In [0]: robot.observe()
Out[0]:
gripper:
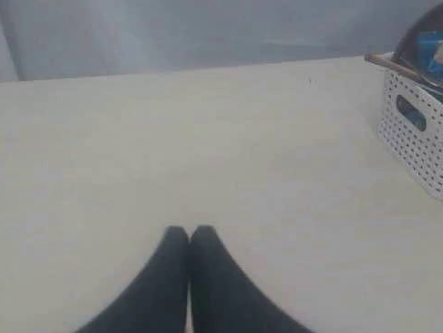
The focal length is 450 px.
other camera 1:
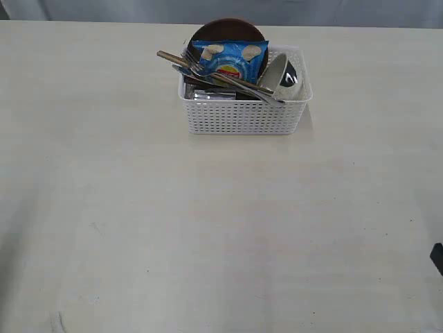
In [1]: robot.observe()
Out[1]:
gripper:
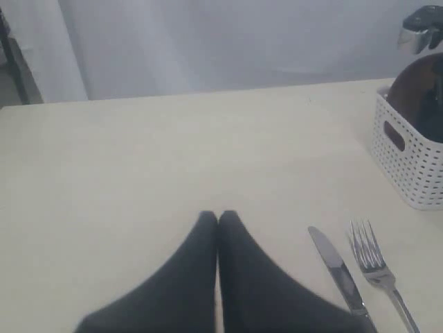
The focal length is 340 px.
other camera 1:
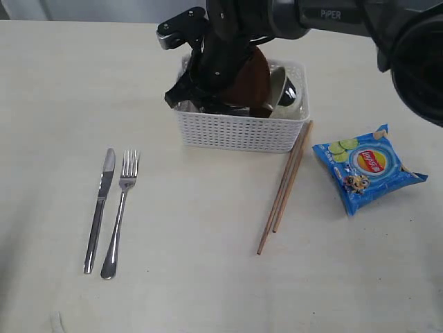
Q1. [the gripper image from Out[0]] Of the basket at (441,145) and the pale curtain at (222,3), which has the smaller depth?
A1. The basket

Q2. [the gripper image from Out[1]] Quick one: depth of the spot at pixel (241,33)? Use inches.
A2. Around 26.9 inches

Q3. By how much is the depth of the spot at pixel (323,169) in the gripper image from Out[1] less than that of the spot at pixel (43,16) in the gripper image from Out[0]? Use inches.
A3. 6.9 inches

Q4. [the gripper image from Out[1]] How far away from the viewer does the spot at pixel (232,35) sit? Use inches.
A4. Around 26.9 inches

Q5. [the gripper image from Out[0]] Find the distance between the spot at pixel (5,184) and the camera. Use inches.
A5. Around 18.6 inches

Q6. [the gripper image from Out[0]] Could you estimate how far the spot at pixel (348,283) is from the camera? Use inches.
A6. Around 14.4 inches

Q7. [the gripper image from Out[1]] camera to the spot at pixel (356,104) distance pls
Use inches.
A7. Around 24.9 inches

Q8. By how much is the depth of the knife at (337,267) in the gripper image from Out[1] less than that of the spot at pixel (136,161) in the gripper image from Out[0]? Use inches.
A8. 6.4 inches

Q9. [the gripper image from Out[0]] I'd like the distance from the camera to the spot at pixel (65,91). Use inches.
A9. Around 25.6 inches

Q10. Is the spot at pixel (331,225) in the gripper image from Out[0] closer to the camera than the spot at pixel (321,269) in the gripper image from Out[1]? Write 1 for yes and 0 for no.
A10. 0

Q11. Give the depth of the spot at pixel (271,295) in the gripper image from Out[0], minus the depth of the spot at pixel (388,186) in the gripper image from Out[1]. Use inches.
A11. -3.3 inches

